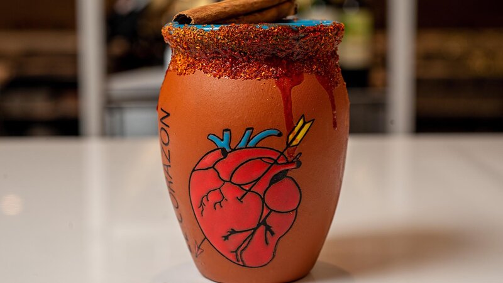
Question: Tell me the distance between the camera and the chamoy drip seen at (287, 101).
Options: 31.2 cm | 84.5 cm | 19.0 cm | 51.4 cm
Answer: 51.4 cm

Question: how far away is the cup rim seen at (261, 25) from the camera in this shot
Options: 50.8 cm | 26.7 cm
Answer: 50.8 cm

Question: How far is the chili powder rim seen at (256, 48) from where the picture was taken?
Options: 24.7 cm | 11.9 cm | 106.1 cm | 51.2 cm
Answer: 51.2 cm

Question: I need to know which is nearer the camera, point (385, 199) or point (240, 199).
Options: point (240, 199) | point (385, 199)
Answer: point (240, 199)

